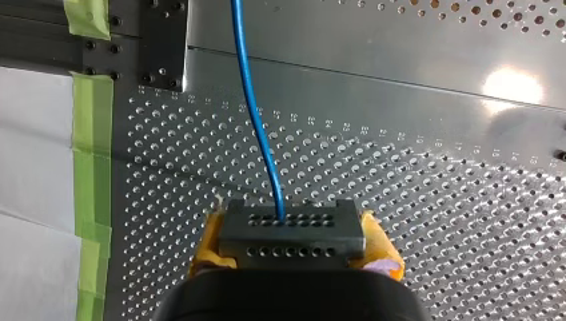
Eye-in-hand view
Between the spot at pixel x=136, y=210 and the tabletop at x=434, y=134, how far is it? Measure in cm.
About 37.0 cm apart.
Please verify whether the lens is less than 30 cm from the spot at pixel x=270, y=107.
No.
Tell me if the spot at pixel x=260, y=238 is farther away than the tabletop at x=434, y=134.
No.
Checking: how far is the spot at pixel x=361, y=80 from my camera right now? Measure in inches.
I'd say 16.8 in.
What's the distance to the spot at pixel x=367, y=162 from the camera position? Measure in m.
Looks like 0.455 m.
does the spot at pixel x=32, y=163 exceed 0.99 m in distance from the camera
No.
